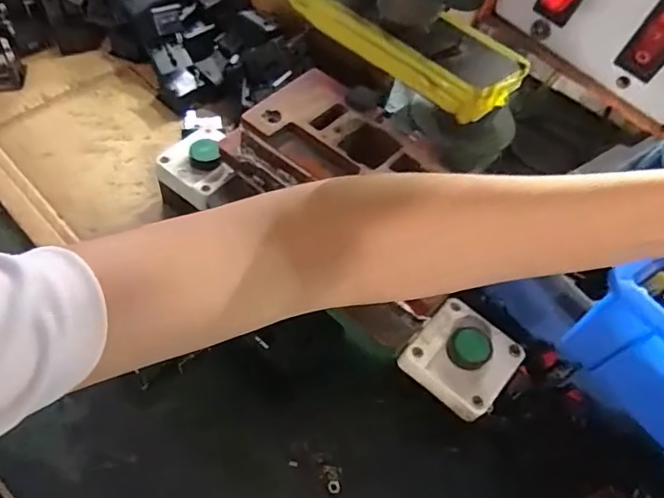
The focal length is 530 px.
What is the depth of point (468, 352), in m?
0.373
